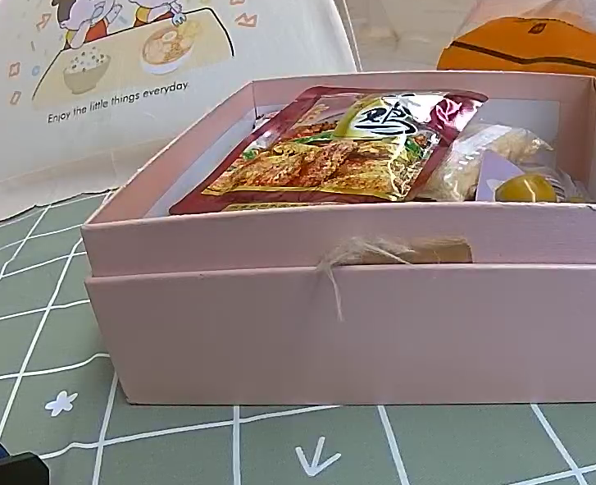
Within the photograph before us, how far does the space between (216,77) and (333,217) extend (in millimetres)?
283

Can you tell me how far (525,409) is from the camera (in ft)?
0.57

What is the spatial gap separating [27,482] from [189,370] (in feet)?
0.21

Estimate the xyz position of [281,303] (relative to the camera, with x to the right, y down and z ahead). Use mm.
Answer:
(-5, 17, 176)

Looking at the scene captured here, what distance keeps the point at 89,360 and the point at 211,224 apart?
10.1 centimetres

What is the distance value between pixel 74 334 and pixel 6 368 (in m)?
0.03

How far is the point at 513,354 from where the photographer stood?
0.552 ft

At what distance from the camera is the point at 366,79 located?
0.33 meters

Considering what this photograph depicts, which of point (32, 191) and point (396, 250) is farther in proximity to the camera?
point (32, 191)

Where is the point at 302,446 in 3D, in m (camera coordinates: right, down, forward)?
(0.000, 0.059, 0.174)

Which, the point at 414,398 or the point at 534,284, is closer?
the point at 534,284

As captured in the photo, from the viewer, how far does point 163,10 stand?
433mm

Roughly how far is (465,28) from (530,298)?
291mm

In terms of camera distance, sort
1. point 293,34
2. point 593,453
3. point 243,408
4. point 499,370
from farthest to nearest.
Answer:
point 293,34 > point 243,408 > point 499,370 > point 593,453

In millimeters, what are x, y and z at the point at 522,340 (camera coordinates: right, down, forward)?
(64, 27, 165)

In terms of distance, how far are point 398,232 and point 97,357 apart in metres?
0.14

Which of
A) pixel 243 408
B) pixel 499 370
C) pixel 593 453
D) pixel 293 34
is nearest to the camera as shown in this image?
pixel 593 453

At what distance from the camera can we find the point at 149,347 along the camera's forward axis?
0.628 ft

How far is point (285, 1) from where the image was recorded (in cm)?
41.3

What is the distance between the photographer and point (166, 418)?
19.6cm

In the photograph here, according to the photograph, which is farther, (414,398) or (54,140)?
(54,140)

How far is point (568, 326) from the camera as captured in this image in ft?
0.53

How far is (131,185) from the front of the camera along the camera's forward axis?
212mm
